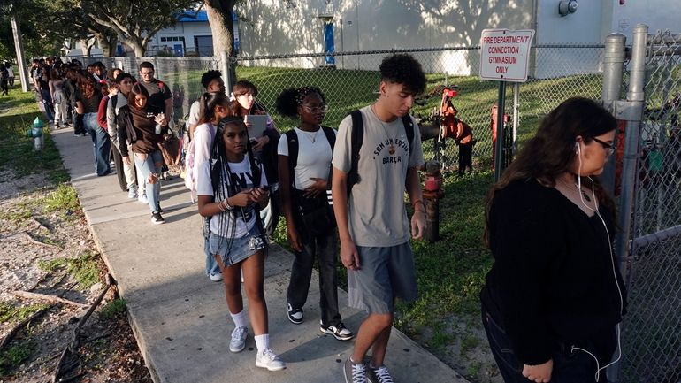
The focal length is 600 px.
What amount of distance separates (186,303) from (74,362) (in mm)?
897

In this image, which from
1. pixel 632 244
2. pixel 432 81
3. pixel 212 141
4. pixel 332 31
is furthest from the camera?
pixel 332 31

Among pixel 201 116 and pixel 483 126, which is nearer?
pixel 201 116

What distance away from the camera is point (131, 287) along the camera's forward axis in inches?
200

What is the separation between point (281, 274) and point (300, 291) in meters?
1.12

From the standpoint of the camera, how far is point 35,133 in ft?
40.2

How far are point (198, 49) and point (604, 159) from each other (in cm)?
6589

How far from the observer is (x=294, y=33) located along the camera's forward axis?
3134cm

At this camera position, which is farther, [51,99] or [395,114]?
[51,99]

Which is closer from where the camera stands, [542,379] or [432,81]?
[542,379]

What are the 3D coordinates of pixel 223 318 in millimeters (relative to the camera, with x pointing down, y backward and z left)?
(944, -4430, 868)

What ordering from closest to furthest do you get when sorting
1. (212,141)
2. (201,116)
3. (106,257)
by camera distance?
(212,141) → (201,116) → (106,257)

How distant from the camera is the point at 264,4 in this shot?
110ft

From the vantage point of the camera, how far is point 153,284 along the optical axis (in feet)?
16.9

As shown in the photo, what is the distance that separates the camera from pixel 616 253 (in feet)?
9.12

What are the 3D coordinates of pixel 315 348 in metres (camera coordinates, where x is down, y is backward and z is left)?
(1.03, -3.95, 0.17)

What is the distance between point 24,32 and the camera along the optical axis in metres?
37.8

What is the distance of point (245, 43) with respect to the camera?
37188mm

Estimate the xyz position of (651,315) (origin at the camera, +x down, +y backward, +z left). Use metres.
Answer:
(0.81, -3.89, -2.02)

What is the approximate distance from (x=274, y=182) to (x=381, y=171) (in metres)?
1.36

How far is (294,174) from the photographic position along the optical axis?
3.86m

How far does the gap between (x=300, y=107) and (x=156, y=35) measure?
68968 millimetres

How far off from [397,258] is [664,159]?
158cm
